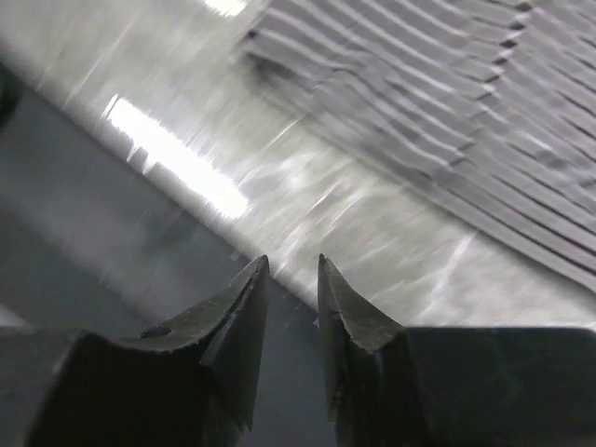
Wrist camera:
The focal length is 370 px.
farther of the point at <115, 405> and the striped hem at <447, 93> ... striped hem at <447, 93>
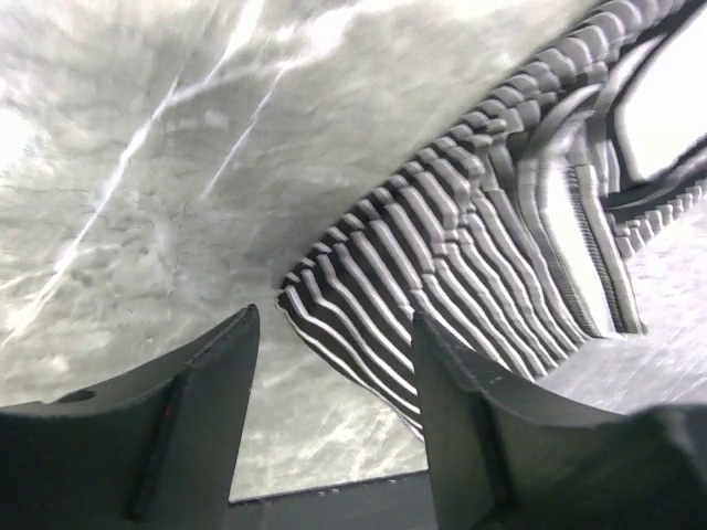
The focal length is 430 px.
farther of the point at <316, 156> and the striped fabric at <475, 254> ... striped fabric at <475, 254>
